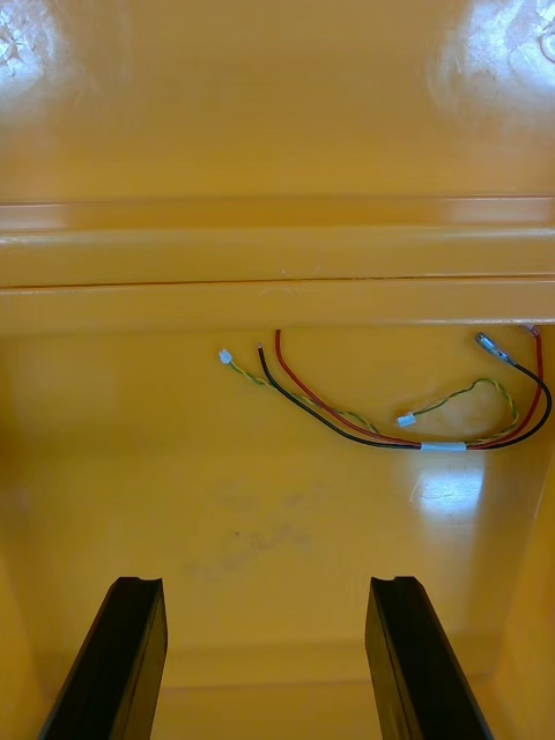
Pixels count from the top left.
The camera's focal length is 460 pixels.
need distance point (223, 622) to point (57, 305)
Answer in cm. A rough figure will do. about 23 cm
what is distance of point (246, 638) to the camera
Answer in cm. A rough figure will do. about 29 cm
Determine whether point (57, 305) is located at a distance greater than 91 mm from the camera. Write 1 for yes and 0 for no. 1
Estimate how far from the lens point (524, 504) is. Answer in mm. about 252 mm
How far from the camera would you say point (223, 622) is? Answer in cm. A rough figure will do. about 28 cm
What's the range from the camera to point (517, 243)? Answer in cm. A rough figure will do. about 13 cm
